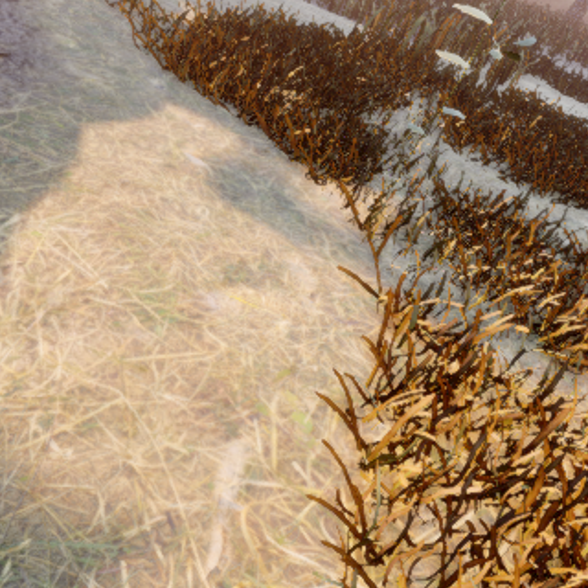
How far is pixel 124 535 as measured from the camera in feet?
7.30

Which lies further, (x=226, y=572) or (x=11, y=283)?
(x=11, y=283)

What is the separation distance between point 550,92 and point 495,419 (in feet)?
48.0

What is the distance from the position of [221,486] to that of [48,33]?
16.6 feet

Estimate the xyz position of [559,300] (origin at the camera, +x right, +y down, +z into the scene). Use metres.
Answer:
(2.42, 0.03, 5.67)

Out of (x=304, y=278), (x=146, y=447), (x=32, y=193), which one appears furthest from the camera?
(x=304, y=278)

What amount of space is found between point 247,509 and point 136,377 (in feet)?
2.58

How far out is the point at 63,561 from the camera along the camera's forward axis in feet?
6.77

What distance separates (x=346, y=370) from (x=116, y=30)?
5114mm

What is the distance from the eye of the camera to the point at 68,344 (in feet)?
9.08

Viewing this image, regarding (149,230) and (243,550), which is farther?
(149,230)

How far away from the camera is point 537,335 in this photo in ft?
16.4

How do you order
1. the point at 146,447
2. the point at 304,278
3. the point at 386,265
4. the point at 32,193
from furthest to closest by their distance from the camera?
the point at 386,265, the point at 304,278, the point at 32,193, the point at 146,447

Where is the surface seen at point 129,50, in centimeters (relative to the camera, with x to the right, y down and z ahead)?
(-180, -267, 607)

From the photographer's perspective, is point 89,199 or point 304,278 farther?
point 304,278

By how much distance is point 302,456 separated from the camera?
288cm

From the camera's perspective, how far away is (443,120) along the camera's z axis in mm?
8256

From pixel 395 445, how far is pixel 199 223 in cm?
200

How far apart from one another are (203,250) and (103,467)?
1.75 meters

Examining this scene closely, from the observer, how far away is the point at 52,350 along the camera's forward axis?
2.70m

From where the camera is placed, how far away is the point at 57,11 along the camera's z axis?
6141 mm

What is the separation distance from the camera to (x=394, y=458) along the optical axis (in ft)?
9.04

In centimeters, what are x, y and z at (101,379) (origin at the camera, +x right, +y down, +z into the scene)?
(-89, 39, 270)
